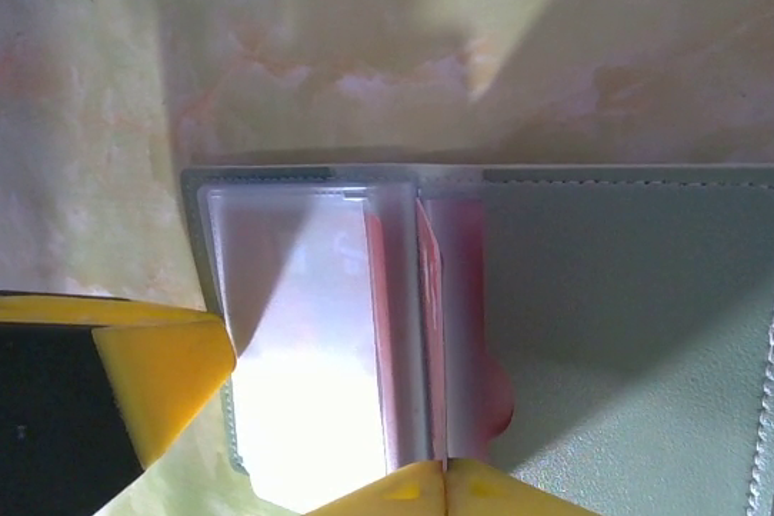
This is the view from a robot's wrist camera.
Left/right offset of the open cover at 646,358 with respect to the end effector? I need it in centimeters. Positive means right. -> 4.0
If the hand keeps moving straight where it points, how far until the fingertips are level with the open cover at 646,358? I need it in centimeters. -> 2.3
